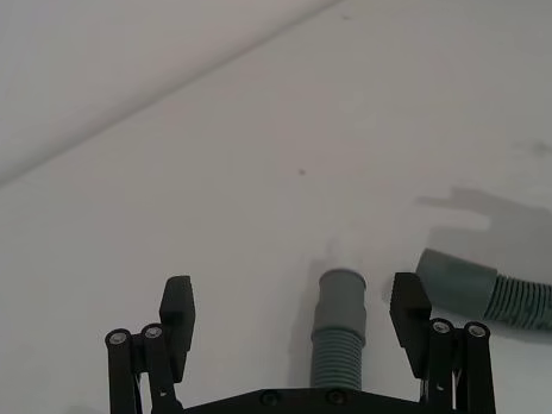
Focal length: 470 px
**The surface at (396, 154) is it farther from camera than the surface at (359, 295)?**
Yes.

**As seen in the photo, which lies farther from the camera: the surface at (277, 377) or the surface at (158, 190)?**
The surface at (158, 190).

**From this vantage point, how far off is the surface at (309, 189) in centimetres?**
33.2 cm.

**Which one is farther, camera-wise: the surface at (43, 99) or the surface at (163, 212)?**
The surface at (43, 99).

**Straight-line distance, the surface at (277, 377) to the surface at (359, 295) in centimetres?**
6.0 cm.

